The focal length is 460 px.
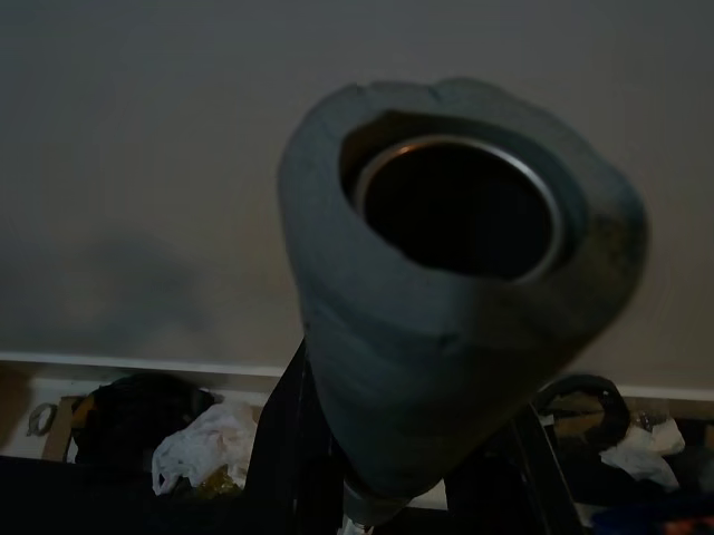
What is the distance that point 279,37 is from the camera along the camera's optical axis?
281mm

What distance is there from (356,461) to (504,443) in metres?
0.022

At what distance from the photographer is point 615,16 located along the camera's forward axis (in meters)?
0.252

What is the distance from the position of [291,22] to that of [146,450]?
2.387ft

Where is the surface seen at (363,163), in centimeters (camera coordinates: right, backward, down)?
(0.0, -6.0, -1.4)

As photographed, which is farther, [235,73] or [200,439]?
[200,439]

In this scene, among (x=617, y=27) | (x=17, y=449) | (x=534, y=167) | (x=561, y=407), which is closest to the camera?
(x=534, y=167)

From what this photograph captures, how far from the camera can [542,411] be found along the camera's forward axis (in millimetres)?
648

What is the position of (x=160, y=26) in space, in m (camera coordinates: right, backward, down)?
(-0.126, -0.283, -0.151)

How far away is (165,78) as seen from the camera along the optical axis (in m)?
0.310

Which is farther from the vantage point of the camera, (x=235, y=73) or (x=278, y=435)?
(x=235, y=73)

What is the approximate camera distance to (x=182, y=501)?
0.710 m

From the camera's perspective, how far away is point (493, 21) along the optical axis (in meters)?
0.261

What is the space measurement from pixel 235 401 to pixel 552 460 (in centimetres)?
71.4

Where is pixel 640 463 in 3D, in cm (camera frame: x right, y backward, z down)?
(41.3, -66.5, 29.1)

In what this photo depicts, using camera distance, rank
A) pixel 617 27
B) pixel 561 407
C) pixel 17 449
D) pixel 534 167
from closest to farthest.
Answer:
pixel 534 167, pixel 617 27, pixel 561 407, pixel 17 449

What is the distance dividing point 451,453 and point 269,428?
27mm

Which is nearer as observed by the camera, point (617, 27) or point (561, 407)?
point (617, 27)

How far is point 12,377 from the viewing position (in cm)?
84.0

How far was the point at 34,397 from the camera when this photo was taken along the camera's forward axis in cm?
83.9

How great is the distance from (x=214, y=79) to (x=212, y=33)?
0.030m

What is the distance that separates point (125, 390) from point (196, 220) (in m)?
0.487

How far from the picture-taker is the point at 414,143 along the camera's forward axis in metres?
0.063
